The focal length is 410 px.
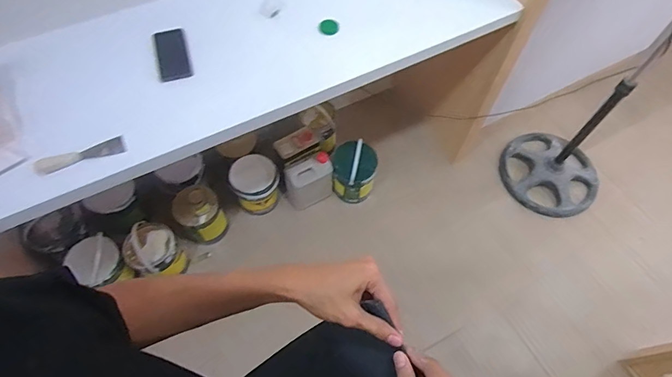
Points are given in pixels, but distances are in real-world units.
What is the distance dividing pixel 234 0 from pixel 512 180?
4.154 feet

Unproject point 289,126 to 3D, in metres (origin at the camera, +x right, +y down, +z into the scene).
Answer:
(-0.174, -0.231, 1.537)

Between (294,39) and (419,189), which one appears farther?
(419,189)

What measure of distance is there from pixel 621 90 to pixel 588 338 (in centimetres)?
81.3

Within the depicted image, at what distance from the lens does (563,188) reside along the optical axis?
1664 millimetres

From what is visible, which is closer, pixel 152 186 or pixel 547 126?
pixel 152 186

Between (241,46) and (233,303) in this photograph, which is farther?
(241,46)

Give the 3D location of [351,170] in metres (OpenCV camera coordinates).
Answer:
(0.052, -0.064, 1.440)

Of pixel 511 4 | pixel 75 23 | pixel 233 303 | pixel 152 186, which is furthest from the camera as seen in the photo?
pixel 152 186

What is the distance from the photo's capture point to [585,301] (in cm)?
141.8

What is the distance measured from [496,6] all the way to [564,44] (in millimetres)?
459

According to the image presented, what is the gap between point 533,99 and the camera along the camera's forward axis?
65.53 inches

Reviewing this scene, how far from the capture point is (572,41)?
148.8 centimetres

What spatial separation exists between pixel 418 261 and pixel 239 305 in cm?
129.3

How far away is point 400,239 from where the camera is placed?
168.2 centimetres

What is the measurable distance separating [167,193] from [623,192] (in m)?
1.69

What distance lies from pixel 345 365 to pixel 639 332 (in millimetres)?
1309

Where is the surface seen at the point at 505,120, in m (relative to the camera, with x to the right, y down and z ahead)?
(0.720, -0.288, 1.745)

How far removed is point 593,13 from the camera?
141.4cm

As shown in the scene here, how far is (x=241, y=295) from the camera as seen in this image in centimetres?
44.1

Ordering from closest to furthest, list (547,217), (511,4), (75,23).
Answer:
(75,23), (511,4), (547,217)

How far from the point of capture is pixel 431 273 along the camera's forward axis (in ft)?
5.37

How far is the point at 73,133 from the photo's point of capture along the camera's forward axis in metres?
1.03
